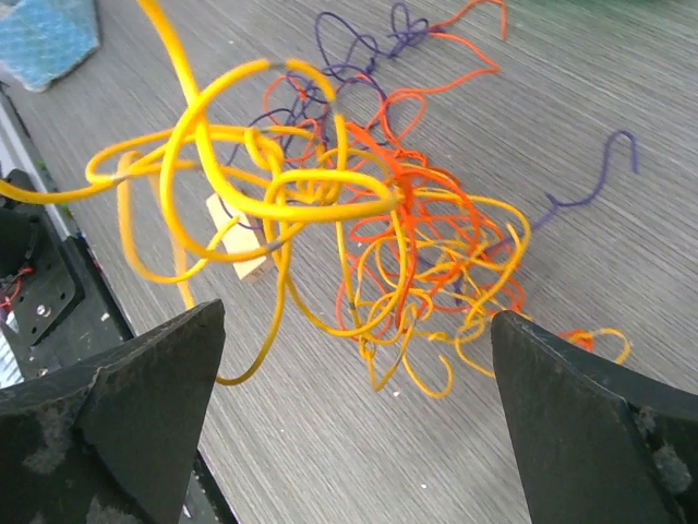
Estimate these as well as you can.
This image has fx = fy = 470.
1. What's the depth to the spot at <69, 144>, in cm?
Close to 48.4 cm.
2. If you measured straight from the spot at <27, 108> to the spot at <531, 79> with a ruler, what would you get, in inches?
My estimate is 21.5 in.
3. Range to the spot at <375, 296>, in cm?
Maybe 28.8 cm.
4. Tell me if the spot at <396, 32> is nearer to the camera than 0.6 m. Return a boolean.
true
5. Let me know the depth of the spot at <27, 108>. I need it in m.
Approximately 0.543 m.
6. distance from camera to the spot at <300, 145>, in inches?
13.6 in.
